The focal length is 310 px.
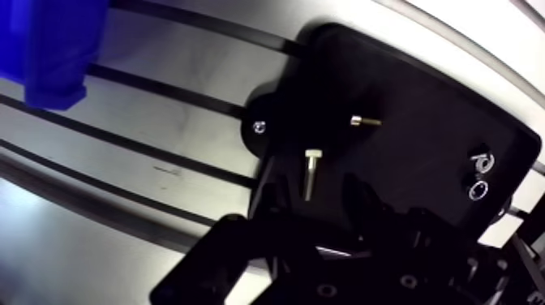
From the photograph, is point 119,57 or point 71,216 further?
point 71,216

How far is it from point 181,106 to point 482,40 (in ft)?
0.68

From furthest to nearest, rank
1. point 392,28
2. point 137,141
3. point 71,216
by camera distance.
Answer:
point 71,216
point 137,141
point 392,28

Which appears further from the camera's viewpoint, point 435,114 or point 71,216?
point 71,216

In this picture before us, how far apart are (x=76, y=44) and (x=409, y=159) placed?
22.6 centimetres

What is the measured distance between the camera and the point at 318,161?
0.20m

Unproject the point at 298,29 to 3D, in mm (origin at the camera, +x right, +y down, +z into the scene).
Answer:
(21, -73, 168)

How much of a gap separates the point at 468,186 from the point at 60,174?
34.1 centimetres

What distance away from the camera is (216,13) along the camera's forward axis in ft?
0.55

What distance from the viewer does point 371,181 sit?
0.693 feet

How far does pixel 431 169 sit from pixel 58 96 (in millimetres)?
251

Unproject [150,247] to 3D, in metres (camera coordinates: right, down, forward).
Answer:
(-0.097, 0.081, 0.253)

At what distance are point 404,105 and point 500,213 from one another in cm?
14.8

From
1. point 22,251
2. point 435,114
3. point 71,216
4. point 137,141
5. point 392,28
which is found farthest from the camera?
point 22,251

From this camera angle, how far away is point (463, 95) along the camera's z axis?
0.569ft

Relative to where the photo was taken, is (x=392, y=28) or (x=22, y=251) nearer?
(x=392, y=28)

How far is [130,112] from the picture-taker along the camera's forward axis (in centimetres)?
20.2

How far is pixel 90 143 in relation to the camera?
0.22m

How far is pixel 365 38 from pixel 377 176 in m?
0.10

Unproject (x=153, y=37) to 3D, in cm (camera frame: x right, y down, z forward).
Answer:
(-6.7, -7.3, 17.6)

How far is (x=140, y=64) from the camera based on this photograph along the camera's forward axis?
0.18m

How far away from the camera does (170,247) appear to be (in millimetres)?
251

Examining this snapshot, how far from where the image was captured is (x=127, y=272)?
27.7cm
